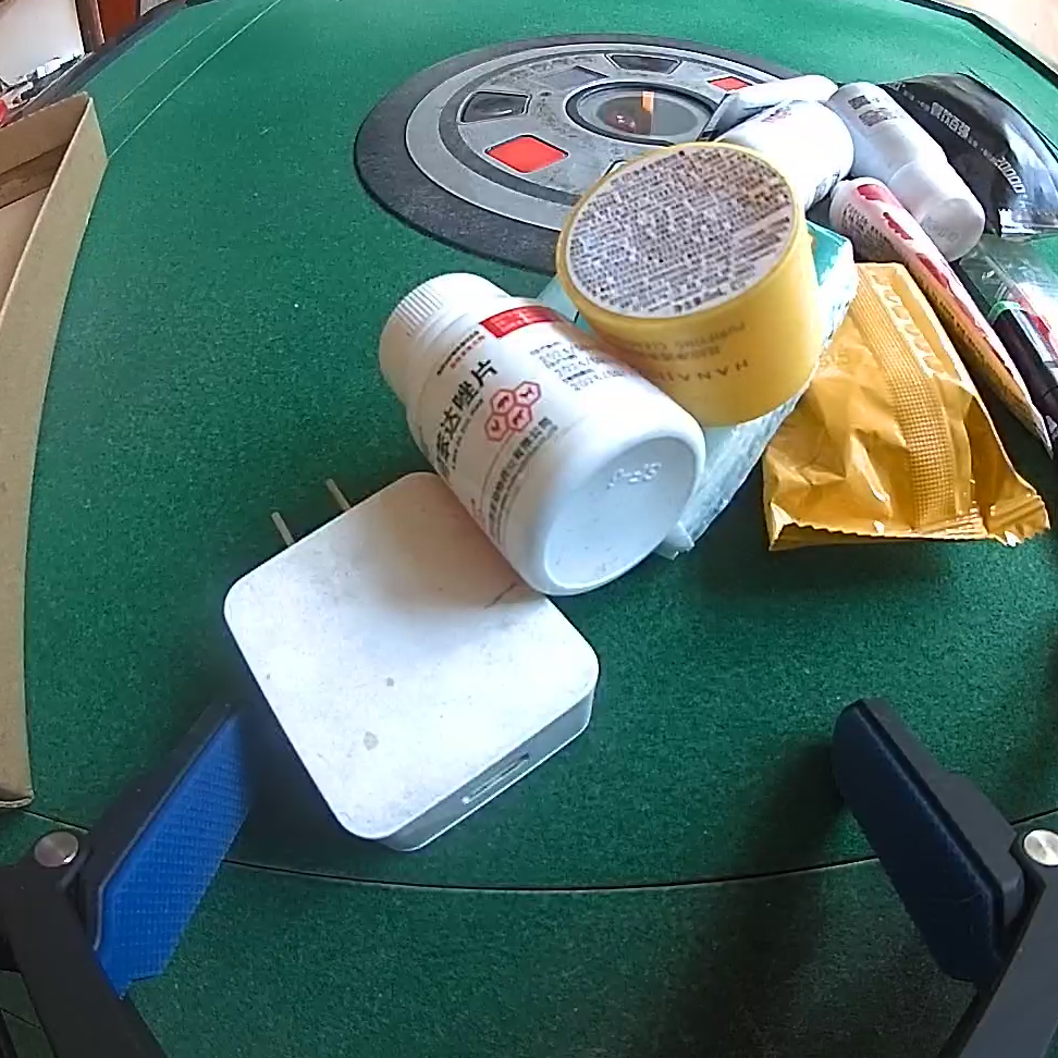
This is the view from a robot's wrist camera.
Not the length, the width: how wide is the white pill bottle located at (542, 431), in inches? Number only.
1.2
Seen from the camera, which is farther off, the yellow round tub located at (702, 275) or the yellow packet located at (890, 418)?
yellow packet
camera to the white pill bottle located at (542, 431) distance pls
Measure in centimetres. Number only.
9.0
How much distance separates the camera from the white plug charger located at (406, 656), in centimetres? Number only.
9.6
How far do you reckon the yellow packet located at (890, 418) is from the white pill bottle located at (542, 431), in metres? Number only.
0.076
